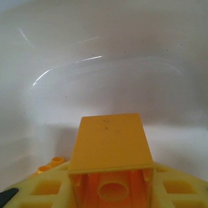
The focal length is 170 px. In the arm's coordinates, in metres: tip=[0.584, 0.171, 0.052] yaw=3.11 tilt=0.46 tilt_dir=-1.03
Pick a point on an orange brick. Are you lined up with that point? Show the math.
Orange brick: at (111, 145)
Spot straight below the gripper: (114, 170)
Gap right in the image ≈ 0.002 m
Gap up in the image ≈ 0.018 m
Image right, in the arm's axes = (cos(yaw), sin(yaw)) = (cos(3.11), sin(3.11)) = (-1.000, 0.032)
Image up, in the arm's axes = (-sin(yaw), cos(yaw)) = (-0.032, -1.000)
Move = gap right × image right + gap up × image up = 0.002 × (-1.000, 0.032) + 0.018 × (-0.032, -1.000) = (-0.003, -0.018) m
Target = tip + move = (0.584, 0.171) + (-0.003, -0.018) = (0.581, 0.153) m
Distance to move = √((-0.003)² + (-0.018)²) = 0.018 m
Lined up (within 0.02 m)? 0.018 < 0.02, so yes
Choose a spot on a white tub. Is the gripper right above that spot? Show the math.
White tub: at (113, 65)
Spot straight below the gripper: (114, 170)
Gap right in the image ≈ -0.007 m
Gap up in the image ≈ 0.062 m
Image right, in the arm's axes = (cos(yaw), sin(yaw)) = (cos(3.11), sin(3.11)) = (-1.000, 0.032)
Image up, in the arm's axes = (-sin(yaw), cos(yaw)) = (-0.032, -1.000)
Move = gap right × image right + gap up × image up = -0.007 × (-1.000, 0.032) + 0.062 × (-0.032, -1.000) = (0.005, -0.062) m
Target = tip + move = (0.584, 0.171) + (0.005, -0.062) = (0.589, 0.109) m
Distance to move = √(0.005² + (-0.062)²) = 0.062 m
Lined up (within 0.02 m)? 0.062 ≥ 0.02, so no
